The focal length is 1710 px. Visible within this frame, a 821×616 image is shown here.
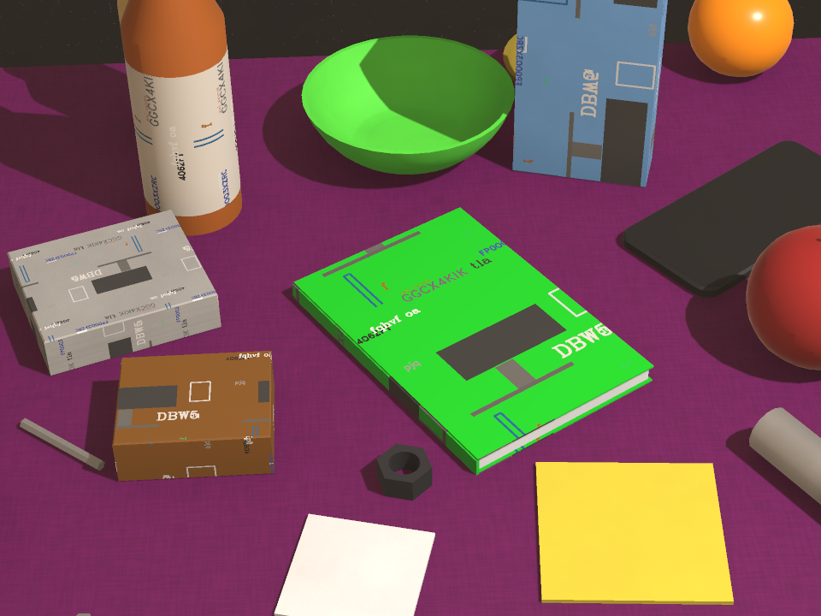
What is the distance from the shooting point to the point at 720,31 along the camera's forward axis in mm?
1138

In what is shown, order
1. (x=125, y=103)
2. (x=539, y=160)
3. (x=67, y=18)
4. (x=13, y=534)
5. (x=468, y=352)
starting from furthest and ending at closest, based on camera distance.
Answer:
(x=67, y=18) > (x=125, y=103) > (x=539, y=160) > (x=468, y=352) > (x=13, y=534)

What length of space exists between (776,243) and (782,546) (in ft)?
0.575

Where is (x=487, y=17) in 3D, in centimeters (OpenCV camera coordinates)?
(6.3, -23.6, 138.6)

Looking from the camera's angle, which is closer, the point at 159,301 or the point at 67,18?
the point at 159,301

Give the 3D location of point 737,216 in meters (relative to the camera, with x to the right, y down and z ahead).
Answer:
(0.201, -0.056, 1.047)

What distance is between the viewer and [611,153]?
42.21 inches

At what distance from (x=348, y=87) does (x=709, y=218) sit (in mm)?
259

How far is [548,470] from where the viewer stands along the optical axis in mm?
893

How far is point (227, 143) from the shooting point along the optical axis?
1026 millimetres

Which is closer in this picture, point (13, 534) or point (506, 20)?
point (13, 534)

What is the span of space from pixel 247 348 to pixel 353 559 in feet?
0.566

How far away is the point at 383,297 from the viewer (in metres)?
0.988

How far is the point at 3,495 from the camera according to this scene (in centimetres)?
88.8

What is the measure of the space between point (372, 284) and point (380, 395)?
83mm

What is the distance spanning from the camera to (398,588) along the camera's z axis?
0.835 meters

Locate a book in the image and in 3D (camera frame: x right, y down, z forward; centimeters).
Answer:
(471,338), at (3.4, 1.7, 96.0)

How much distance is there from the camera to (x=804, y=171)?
3.545 feet
